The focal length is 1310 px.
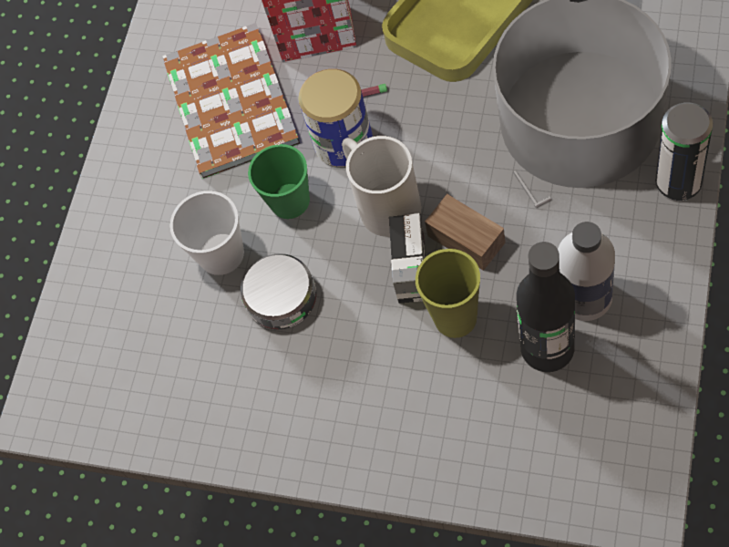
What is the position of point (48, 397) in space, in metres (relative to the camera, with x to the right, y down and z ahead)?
(-0.368, 0.144, 1.524)

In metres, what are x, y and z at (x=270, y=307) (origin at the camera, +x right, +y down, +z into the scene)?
(-0.108, 0.039, 1.495)

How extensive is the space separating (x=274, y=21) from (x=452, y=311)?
1.502 feet

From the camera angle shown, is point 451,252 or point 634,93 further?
point 634,93

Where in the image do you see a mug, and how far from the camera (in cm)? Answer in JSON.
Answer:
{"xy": [378, 174], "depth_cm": 155.9}

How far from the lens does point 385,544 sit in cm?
223.7

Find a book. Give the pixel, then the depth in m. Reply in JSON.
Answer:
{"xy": [229, 99], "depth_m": 1.653}

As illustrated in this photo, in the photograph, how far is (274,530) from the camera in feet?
7.466

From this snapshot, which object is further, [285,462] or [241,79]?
[241,79]

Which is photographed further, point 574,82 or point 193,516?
point 193,516

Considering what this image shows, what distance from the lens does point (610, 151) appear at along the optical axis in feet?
4.838

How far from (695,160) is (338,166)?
428 millimetres

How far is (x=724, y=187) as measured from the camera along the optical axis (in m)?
2.440

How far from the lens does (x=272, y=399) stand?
4.866 ft

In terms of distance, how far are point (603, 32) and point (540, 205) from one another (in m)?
0.229

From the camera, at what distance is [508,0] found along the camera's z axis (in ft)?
5.491

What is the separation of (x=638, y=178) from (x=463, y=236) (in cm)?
22.5

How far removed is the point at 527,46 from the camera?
1.580 meters

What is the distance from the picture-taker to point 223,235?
1.581 m
